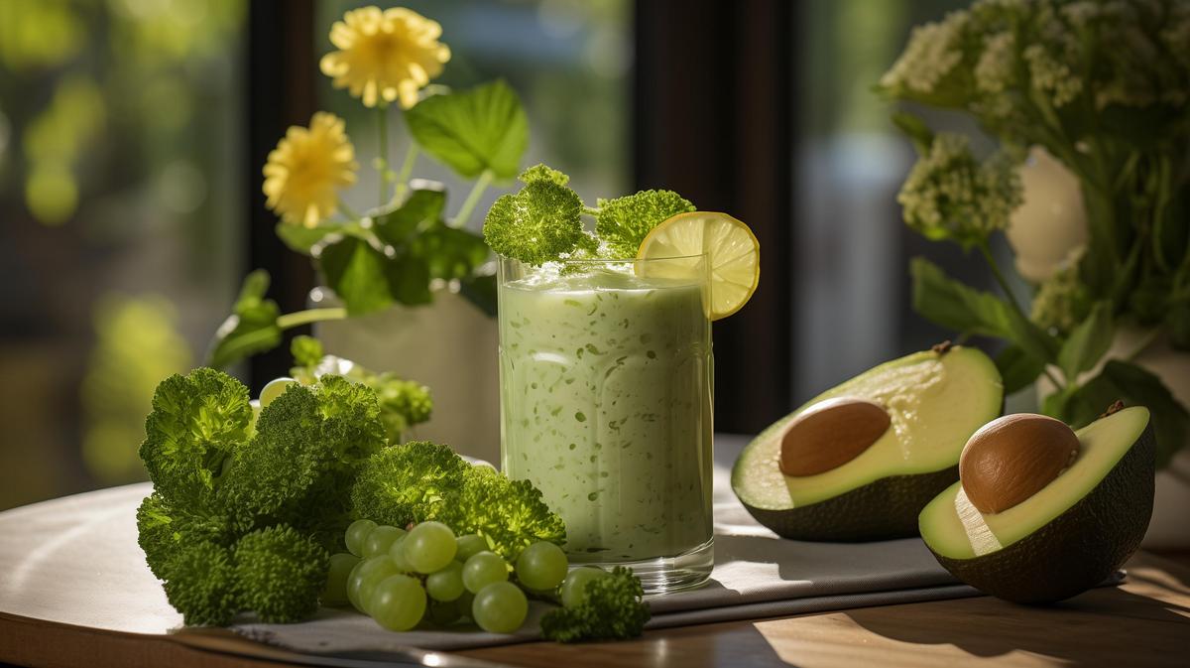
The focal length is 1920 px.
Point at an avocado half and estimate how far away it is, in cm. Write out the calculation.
Pixel: (885, 466)
Opposite edges: (761, 523), (999, 373)
Size in the image = √((999 - 761)² + (523 - 373)²) = 281 px
Physical size ≈ 10.9 cm
Depth = focal length × physical size / size in the image = 1920 × 10.9 / 281 = 74.5 cm
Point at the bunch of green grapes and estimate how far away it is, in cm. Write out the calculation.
Pixel: (446, 577)
Opposite edges: (329, 570), (606, 574)
Size in the image = √((606 - 329)² + (574 - 570)²) = 277 px
Physical size ≈ 8.7 cm
Depth = focal length × physical size / size in the image = 1920 × 8.7 / 277 = 60.3 cm
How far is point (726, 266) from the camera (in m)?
0.68
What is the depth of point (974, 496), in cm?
64.7
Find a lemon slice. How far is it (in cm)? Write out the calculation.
Pixel: (718, 249)
Opposite edges: (649, 232), (760, 278)
Size in the image = √((760 - 649)² + (278 - 232)²) = 120 px
Physical size ≈ 4.2 cm
Depth = focal length × physical size / size in the image = 1920 × 4.2 / 120 = 67.2 cm
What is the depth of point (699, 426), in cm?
66.9
